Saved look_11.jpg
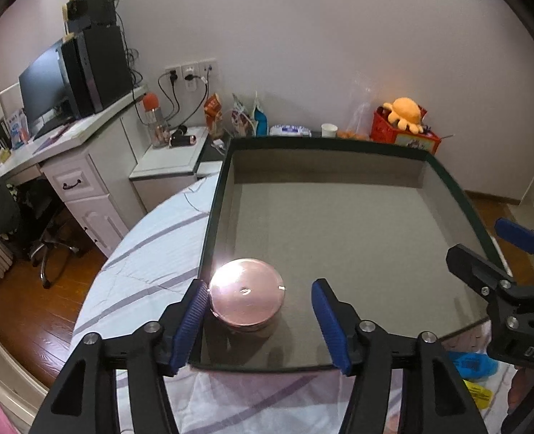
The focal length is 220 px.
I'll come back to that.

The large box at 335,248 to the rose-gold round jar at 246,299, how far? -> 116 mm.
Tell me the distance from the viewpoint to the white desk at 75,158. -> 512 mm.
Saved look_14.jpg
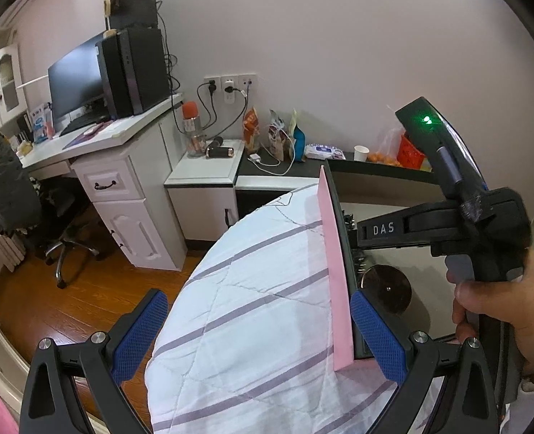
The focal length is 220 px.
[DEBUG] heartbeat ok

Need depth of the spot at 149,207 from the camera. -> 745 mm.
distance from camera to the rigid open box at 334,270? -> 190 mm.
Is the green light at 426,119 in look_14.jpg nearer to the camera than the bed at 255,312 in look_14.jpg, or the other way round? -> The green light.
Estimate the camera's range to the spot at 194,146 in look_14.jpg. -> 947 mm.
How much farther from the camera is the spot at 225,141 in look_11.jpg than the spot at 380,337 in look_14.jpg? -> 888 mm.
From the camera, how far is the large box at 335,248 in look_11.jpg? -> 205 mm.
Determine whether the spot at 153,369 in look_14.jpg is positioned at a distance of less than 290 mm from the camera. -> Yes.
